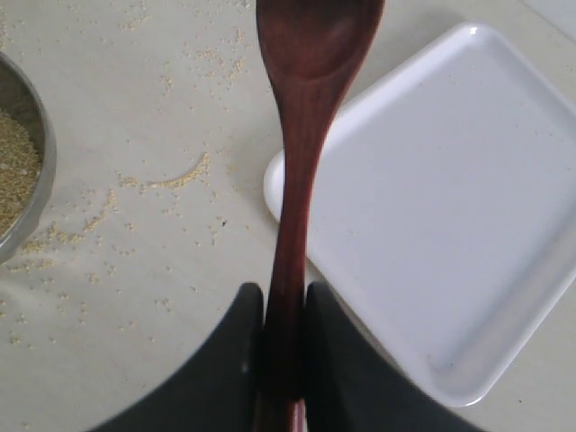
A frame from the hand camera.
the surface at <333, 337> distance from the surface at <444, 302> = 235 mm
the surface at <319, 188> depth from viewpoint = 308 mm
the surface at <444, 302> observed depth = 299 mm
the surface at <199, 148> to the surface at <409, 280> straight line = 167 mm
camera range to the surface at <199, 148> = 299 mm
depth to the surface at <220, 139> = 304 mm
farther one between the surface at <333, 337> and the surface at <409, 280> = the surface at <409, 280>
